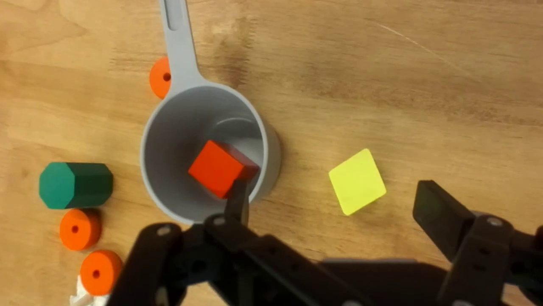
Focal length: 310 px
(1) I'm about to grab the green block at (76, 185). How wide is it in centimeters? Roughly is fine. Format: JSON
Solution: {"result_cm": 4}
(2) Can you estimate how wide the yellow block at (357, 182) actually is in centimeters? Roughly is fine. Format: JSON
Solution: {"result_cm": 3}
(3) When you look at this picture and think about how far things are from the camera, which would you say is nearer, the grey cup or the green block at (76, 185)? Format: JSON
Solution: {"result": "grey cup"}
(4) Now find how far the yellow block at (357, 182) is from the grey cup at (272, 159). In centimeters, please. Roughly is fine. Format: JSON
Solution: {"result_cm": 5}
